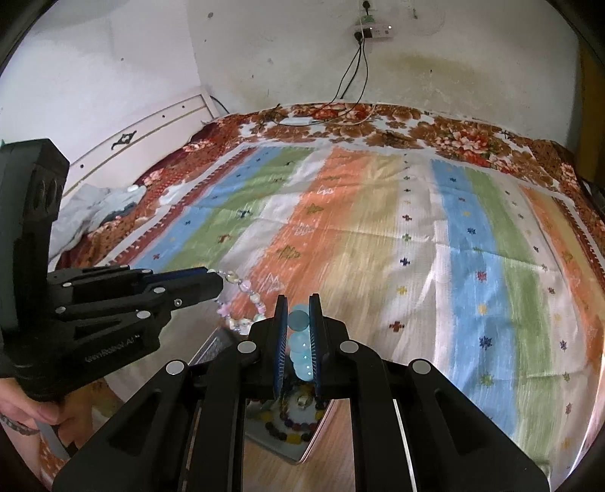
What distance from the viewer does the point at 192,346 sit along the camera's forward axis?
272 mm

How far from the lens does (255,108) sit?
1103mm

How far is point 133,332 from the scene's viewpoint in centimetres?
7.3

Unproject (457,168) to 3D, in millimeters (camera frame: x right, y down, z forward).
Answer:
(477, -243, 565)

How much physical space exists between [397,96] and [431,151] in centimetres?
39.0

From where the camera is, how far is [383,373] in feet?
0.201

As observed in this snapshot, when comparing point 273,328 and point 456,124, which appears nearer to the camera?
point 273,328

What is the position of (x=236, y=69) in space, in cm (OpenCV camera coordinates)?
(-35.3, -96.3, 94.8)

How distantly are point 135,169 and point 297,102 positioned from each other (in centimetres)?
83.7

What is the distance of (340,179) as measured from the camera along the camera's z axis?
55.8 centimetres

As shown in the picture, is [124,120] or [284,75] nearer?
[124,120]

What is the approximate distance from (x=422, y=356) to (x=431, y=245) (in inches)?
7.95

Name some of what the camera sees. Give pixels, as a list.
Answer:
- power strip [374, 32]

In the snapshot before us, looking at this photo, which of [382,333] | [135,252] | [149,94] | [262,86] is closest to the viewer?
[382,333]

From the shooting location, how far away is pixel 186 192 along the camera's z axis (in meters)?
0.627

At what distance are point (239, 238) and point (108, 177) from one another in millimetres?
775

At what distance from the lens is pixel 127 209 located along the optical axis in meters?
0.583

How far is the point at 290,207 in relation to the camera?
0.494 metres
